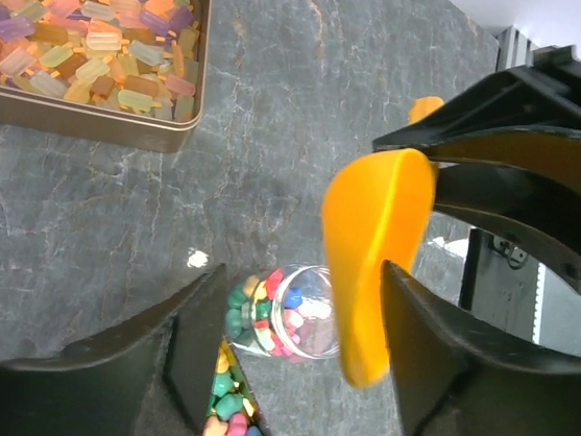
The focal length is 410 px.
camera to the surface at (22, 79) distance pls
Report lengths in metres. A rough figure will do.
0.33 metres.

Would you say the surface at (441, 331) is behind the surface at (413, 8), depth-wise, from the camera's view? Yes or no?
No.

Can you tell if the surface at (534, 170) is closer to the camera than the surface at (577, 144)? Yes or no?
No.

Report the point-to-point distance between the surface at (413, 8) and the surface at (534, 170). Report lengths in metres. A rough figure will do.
0.51 metres.

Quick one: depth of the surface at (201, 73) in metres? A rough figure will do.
0.36 metres.

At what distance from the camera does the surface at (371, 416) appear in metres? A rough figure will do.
0.10 metres.

